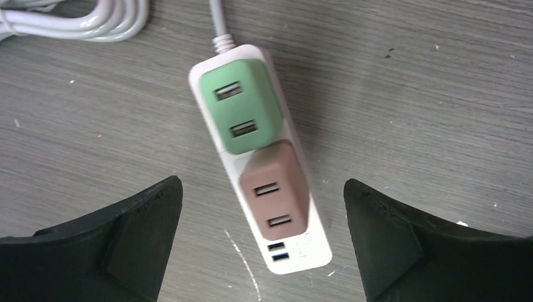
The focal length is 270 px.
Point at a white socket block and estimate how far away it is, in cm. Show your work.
Location: (308, 248)
Edge pixels: (223, 53), (309, 269)
Apparent span = sqrt((309 - 223)^2 + (269 - 53)^2) = 232 px
Actual span ≈ 15.7 cm
Distance = focal length * actual span / apparent span = 270 * 15.7 / 232 = 18.3 cm
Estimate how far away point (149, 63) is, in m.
0.196
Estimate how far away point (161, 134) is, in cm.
21.2
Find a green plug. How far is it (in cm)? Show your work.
Location: (236, 85)
Edge pixels: (227, 63), (259, 147)
Apparent span = sqrt((259 - 227)^2 + (147 - 63)^2) = 90 px
Actual span ≈ 3.9 cm
Distance = focal length * actual span / apparent span = 270 * 3.9 / 90 = 11.7 cm
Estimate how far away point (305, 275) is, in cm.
23.4
